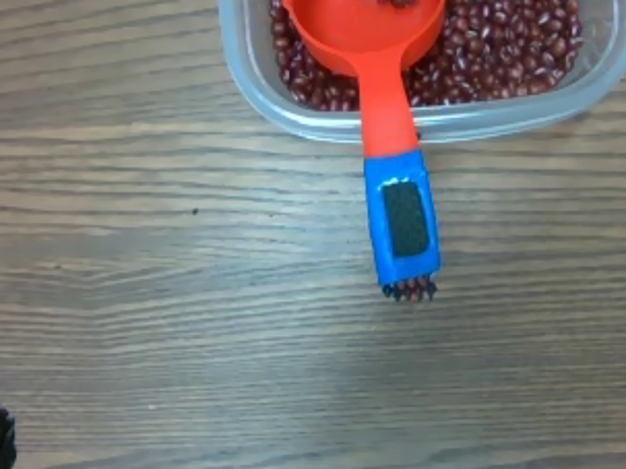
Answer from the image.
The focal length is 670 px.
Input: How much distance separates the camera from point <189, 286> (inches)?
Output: Close to 13.3 in.
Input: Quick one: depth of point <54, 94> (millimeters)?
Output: The camera is 341 mm from point <54, 94>.
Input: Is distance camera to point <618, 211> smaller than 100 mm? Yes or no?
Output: No.
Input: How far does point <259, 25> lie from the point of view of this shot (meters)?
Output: Close to 0.270 m.
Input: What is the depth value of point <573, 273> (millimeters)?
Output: It's about 313 mm away.
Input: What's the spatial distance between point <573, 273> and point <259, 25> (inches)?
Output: Looks like 7.2 in.
